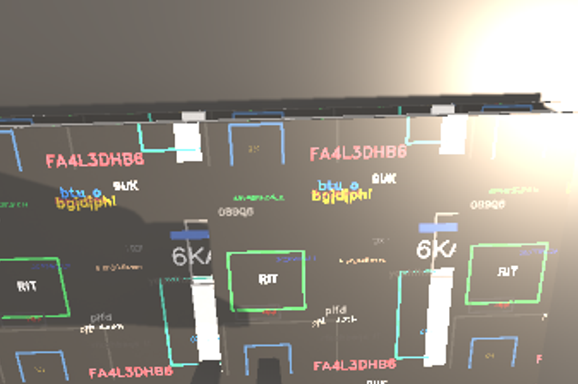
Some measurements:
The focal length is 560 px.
The end effector reaches the point at (62, 258) with its fingertips after moving 4 cm to the left, 2 cm up and 1 cm forward.
The book at (292, 270) lies to the gripper's right.
